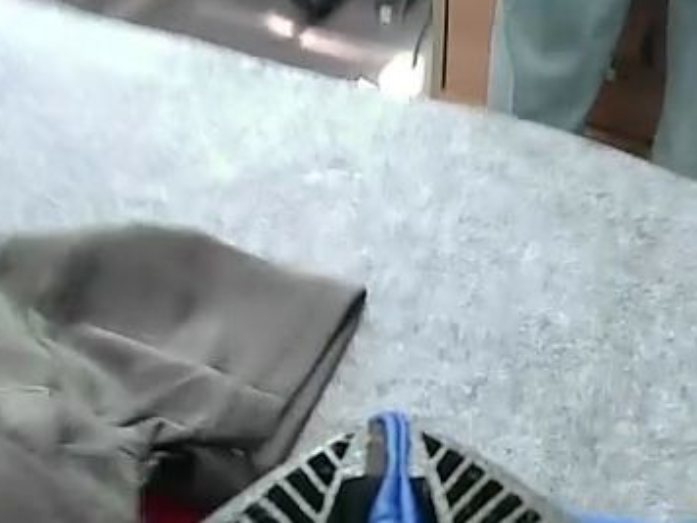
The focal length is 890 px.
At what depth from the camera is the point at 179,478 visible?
0.769ft

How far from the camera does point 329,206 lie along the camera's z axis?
1.144 feet

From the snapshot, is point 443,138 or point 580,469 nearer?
point 580,469

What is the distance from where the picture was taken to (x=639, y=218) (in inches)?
13.37

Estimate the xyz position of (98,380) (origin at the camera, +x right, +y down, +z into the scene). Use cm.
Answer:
(-6.9, 3.3, 25.4)

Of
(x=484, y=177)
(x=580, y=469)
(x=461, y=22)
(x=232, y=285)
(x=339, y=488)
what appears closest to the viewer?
(x=339, y=488)

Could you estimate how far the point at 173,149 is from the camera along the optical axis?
373 millimetres

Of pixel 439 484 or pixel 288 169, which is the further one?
pixel 288 169

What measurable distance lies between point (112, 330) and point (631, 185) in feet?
0.671

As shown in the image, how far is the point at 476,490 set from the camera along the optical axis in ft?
0.362

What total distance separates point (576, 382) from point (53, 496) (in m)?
0.169

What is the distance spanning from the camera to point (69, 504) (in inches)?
7.35

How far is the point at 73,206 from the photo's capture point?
1.152 feet

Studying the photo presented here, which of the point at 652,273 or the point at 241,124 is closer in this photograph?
the point at 652,273

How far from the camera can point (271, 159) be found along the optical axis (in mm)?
368

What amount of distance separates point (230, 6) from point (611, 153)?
59.95 inches

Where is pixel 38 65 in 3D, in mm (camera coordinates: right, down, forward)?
(-134, -85, 411)

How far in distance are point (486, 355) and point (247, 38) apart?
1.505 m

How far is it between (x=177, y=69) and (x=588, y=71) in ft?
1.873

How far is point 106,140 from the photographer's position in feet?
1.236

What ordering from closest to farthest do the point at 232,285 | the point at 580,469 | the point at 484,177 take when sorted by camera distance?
the point at 580,469
the point at 232,285
the point at 484,177

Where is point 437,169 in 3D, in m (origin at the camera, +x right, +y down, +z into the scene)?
(0.036, -0.037, 0.362)

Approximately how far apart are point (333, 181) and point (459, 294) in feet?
0.248
